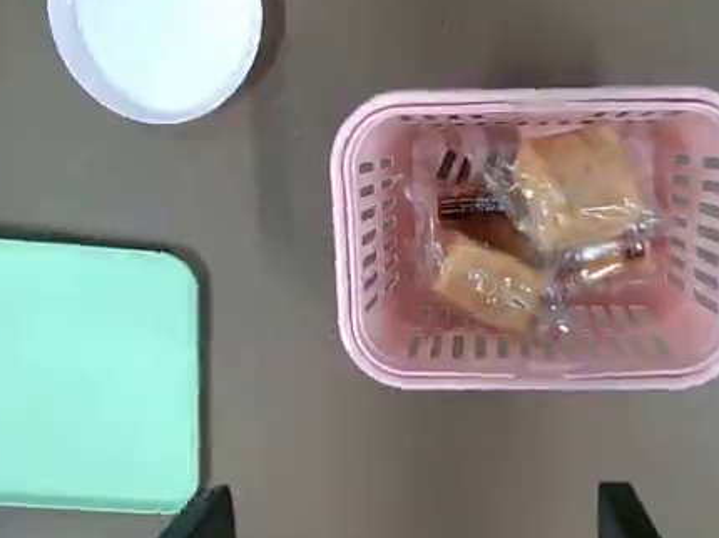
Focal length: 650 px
Query: Tell me the sideways distance I'd have to cover to line up with the small pink basket at pixel [542, 241].
Result: Right: 6.7 cm.
Query: How far is the small pink basket at pixel [542, 241] from the tool's pointing line, up or down, in the wrist camera image?
Result: Up: 3.5 cm.
Query: Quick check: fingertips to the small pink basket at pixel [542, 241], along the approach axis, how far?
Result: Approx. 30.1 cm.
